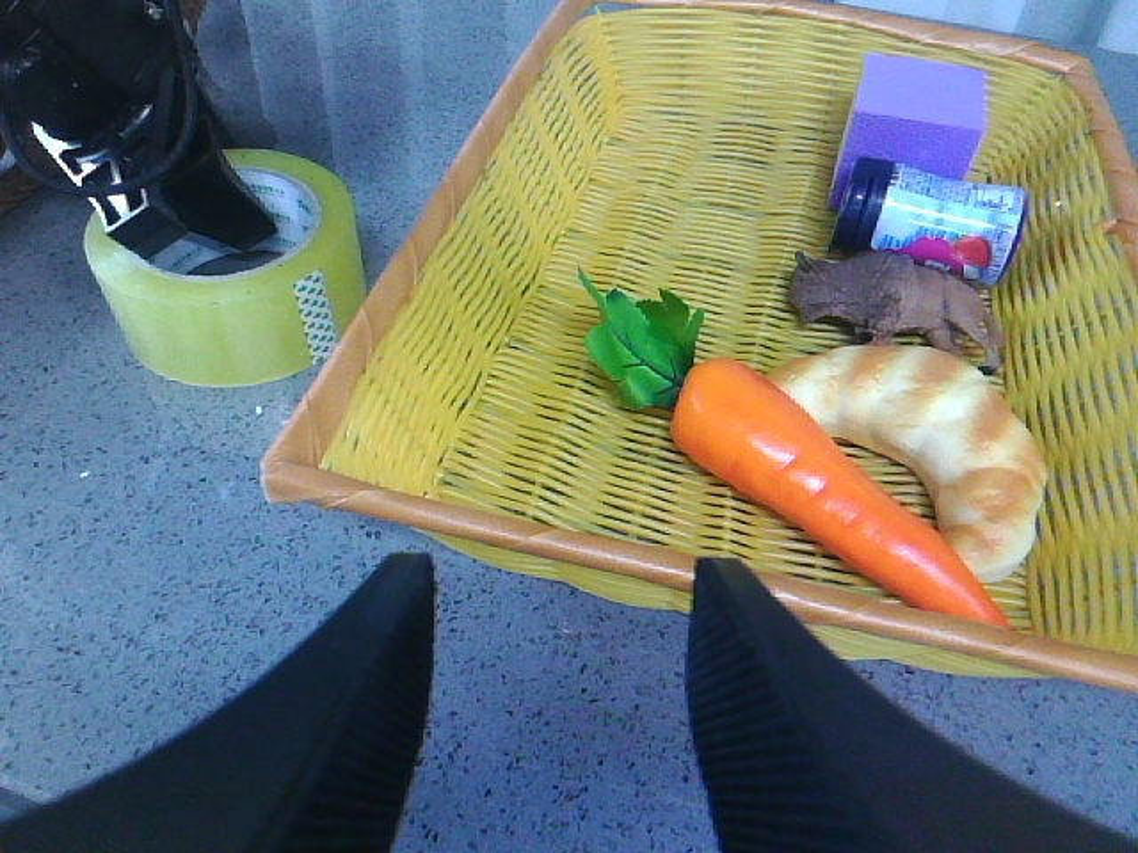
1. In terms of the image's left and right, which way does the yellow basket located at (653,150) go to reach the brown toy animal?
right
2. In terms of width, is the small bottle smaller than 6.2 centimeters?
yep
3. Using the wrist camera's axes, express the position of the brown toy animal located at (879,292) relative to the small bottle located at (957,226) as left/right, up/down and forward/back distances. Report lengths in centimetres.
left 4.0 centimeters / down 3.2 centimeters / back 1.5 centimeters
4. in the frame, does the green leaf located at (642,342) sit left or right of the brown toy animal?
left
